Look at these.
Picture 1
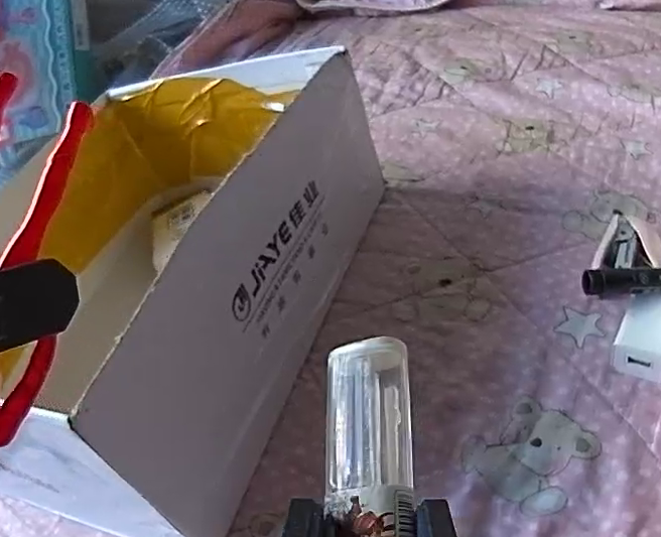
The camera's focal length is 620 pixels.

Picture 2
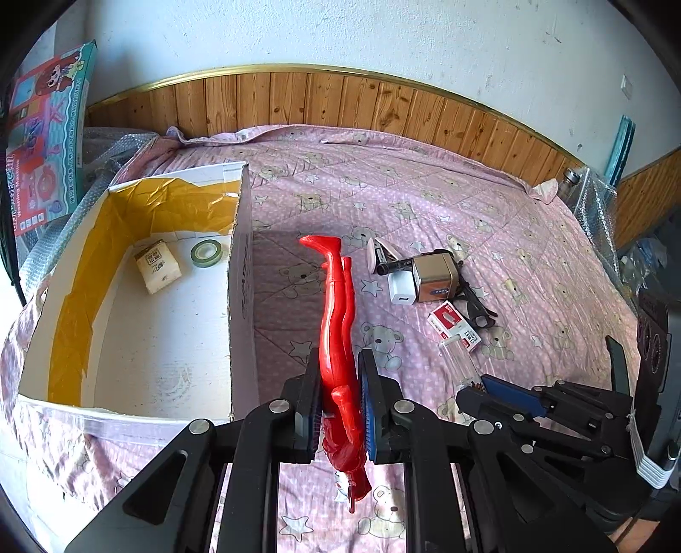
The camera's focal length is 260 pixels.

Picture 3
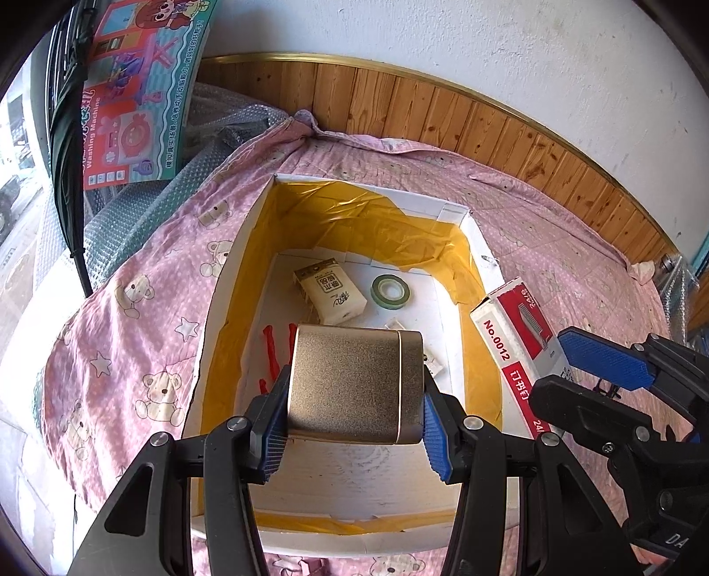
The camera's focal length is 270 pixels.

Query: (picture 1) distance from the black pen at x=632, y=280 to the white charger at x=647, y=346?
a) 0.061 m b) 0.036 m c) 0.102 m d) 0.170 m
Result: b
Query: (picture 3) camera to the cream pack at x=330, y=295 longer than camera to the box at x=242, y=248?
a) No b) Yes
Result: b
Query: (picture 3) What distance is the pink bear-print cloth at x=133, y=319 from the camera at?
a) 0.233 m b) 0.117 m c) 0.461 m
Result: a
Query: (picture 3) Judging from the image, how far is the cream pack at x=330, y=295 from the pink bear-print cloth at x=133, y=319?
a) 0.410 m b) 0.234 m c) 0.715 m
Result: b
